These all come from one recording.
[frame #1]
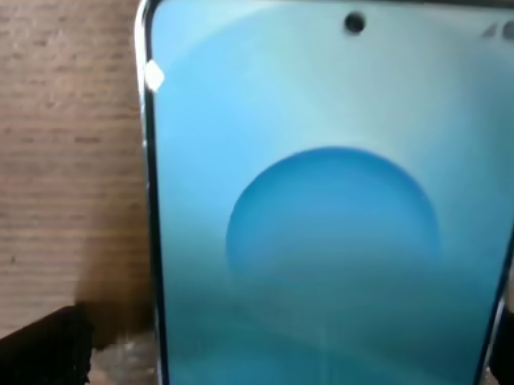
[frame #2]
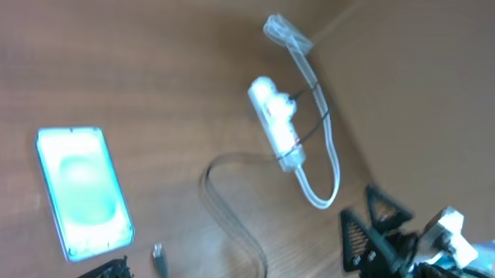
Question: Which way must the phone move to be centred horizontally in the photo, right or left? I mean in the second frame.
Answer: Right

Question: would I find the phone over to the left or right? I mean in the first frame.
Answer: Right

